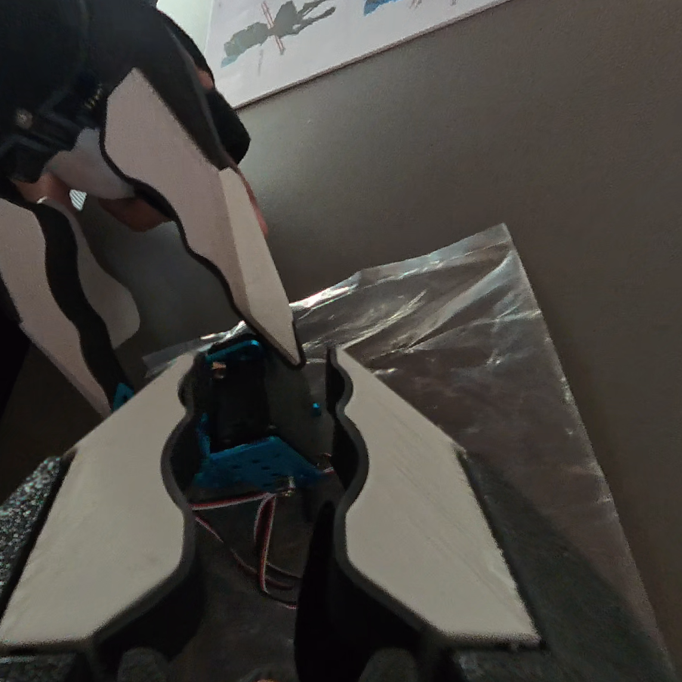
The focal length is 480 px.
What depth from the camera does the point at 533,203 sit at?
8.23 inches

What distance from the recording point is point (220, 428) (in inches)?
5.61

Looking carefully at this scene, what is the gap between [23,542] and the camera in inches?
2.55

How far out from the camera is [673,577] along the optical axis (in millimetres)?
139

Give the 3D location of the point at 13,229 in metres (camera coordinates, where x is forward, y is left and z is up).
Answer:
(0.157, 0.115, 0.038)

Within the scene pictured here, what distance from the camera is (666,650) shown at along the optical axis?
0.132 m

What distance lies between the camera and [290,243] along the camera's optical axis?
0.797 feet

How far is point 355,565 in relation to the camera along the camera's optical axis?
69 mm

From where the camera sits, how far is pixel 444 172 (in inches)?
9.08

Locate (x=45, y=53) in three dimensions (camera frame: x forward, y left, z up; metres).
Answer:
(0.147, 0.092, 0.086)

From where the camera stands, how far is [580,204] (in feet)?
0.663

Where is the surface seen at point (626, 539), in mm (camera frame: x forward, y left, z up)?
(146, -80, -59)
